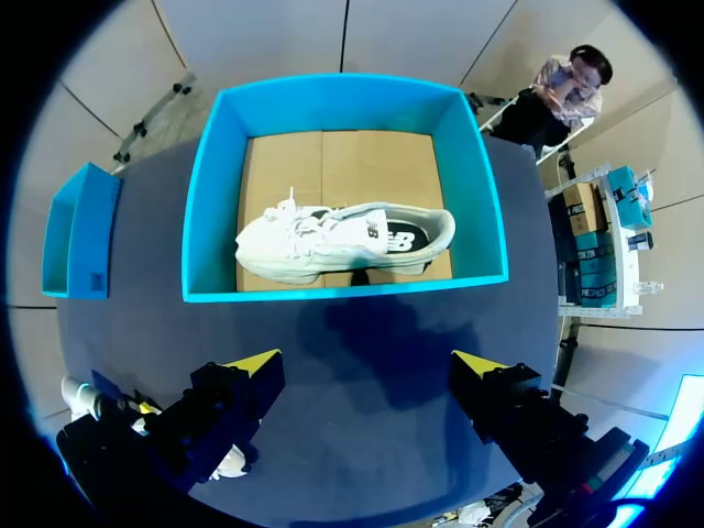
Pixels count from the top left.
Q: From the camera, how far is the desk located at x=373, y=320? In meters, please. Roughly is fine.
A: I'd estimate 0.35 m.
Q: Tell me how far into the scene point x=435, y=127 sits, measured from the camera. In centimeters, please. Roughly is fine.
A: About 37 cm.
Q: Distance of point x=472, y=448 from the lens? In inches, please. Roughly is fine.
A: It's roughly 14 in from the lens.
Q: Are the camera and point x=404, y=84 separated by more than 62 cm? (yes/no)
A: no
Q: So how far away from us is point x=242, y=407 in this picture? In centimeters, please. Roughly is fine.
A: About 6 cm from the camera.
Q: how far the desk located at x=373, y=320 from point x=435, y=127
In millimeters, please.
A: Roughly 370 mm.
